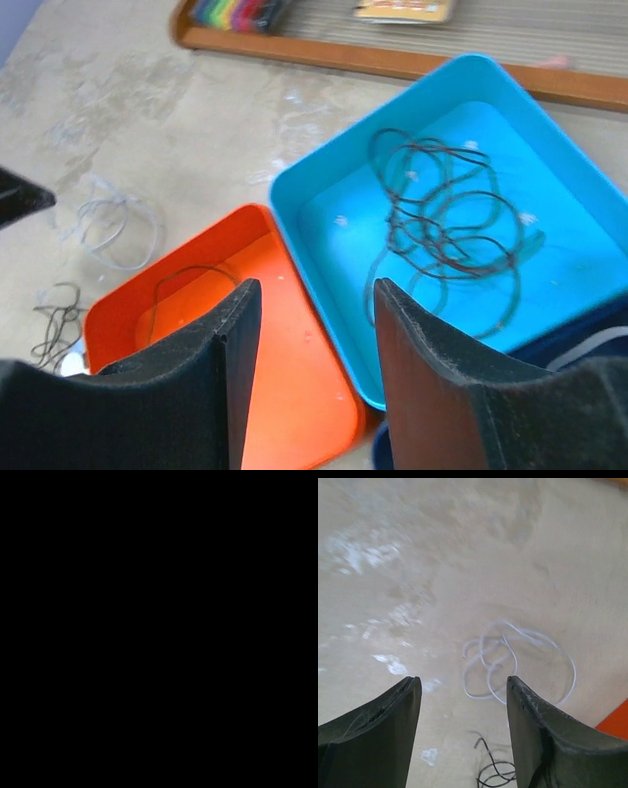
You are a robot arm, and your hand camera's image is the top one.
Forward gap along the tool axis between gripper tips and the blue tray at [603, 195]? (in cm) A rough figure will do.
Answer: 9 cm
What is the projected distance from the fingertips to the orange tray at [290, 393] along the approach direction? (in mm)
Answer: 29 mm
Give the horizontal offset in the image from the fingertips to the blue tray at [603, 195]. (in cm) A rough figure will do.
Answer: 17 cm to the right
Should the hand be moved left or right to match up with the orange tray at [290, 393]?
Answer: Left
